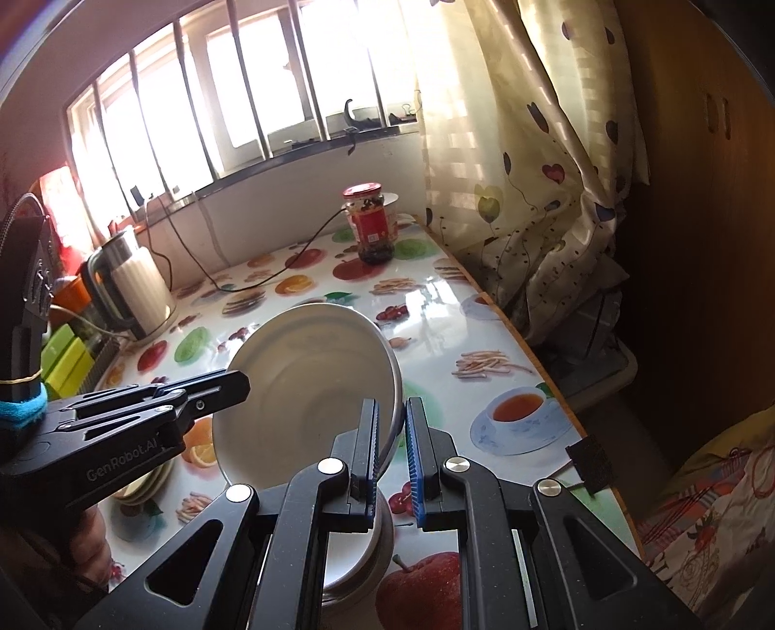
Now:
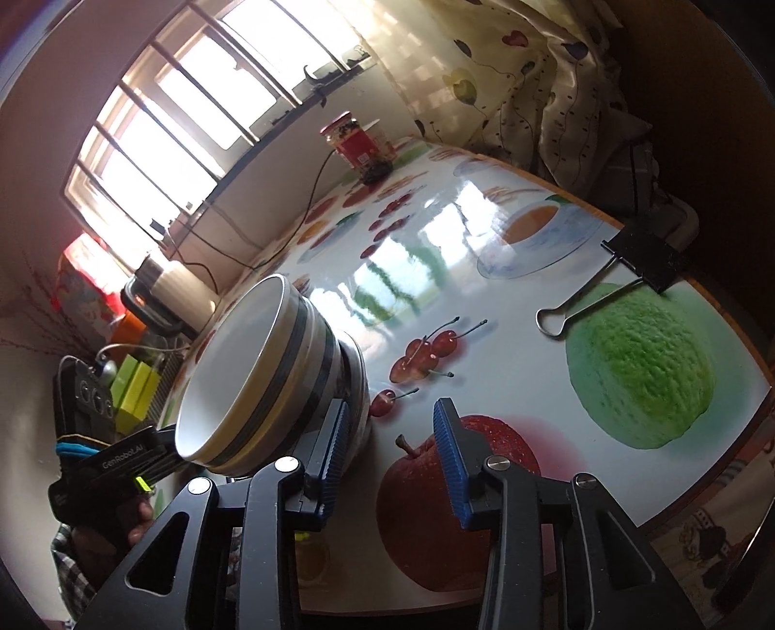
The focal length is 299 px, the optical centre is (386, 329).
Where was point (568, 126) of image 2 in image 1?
[563, 276]
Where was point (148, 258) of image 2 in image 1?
[121, 236]
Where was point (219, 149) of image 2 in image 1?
[228, 143]
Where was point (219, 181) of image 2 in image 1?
[216, 179]
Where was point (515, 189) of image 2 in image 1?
[513, 363]
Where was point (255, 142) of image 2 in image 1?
[268, 157]
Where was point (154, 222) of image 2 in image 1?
[135, 188]
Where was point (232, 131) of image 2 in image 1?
[250, 130]
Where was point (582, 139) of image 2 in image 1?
[569, 291]
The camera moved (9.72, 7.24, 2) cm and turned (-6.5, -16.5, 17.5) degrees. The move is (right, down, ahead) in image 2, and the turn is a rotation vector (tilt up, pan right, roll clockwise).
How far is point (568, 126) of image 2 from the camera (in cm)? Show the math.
Match in image 1: (563, 276)
Lens distortion: too large to triangulate
Estimated depth ≈ 33.2 cm
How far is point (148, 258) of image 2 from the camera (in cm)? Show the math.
Match in image 1: (121, 236)
Lens distortion: too large to triangulate
Estimated depth ≈ 50.1 cm
